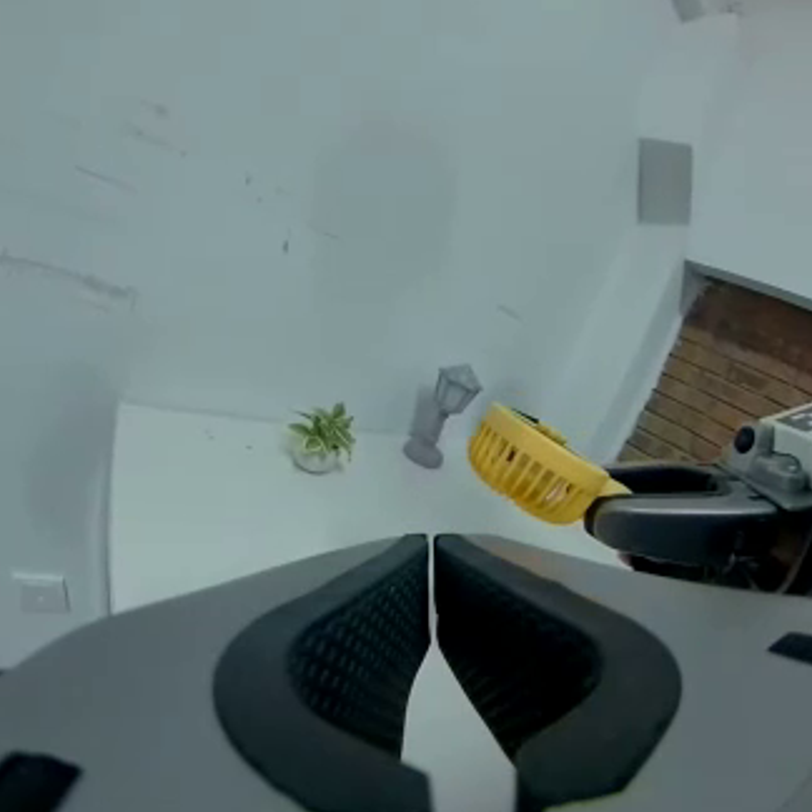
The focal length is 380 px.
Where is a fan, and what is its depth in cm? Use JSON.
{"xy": [532, 464], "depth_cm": 18.3}
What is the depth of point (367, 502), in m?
0.472
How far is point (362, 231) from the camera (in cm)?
51.5
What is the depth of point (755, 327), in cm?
83.3
